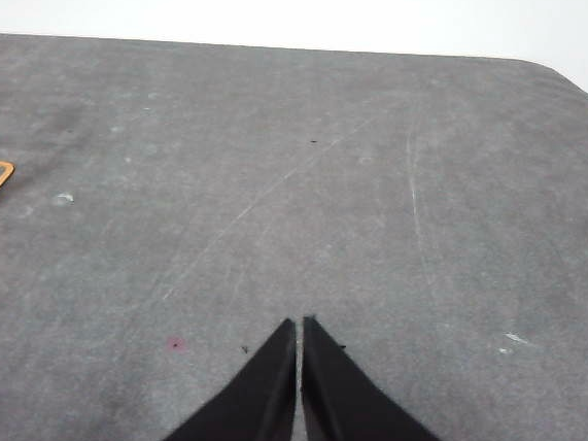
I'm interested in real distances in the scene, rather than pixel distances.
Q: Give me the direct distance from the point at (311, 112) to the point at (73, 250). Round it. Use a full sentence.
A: The distance separating the point at (311, 112) and the point at (73, 250) is roughly 29 centimetres.
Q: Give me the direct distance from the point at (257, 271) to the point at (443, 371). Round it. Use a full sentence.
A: The distance separating the point at (257, 271) and the point at (443, 371) is roughly 12 centimetres.
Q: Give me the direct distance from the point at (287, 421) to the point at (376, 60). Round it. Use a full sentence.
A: The distance separating the point at (287, 421) and the point at (376, 60) is roughly 62 centimetres.
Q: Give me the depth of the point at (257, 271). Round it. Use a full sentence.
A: The depth at the point at (257, 271) is 30 centimetres.
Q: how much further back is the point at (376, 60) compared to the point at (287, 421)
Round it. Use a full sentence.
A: The extra depth of the point at (376, 60) over the point at (287, 421) is 55 centimetres.
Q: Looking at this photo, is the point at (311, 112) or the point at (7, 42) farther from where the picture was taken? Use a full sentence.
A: For the point at (311, 112) versus the point at (7, 42), the deeper object is the point at (7, 42).
